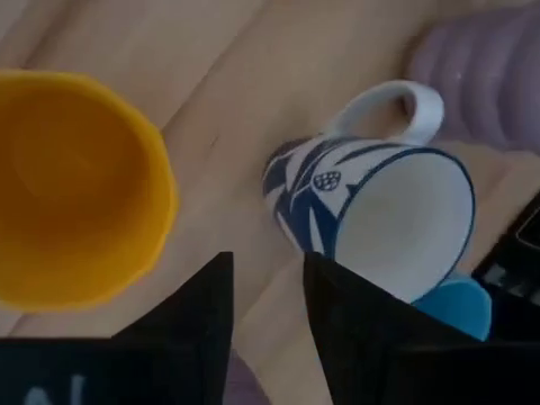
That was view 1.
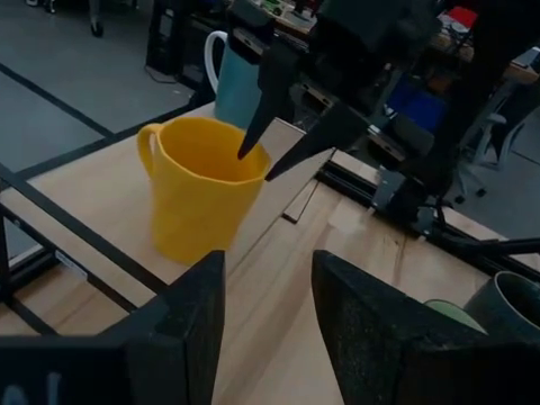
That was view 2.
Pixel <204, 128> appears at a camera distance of 30.2 cm.
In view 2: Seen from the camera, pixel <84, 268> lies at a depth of 26.8 cm.
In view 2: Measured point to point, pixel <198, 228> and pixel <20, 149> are 194.4 cm apart.
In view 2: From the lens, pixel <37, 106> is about 208.7 cm away.
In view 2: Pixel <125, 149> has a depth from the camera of 39.5 cm.
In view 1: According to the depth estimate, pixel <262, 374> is 32.1 cm from the camera.
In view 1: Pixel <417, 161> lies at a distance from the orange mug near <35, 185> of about 20.2 cm.
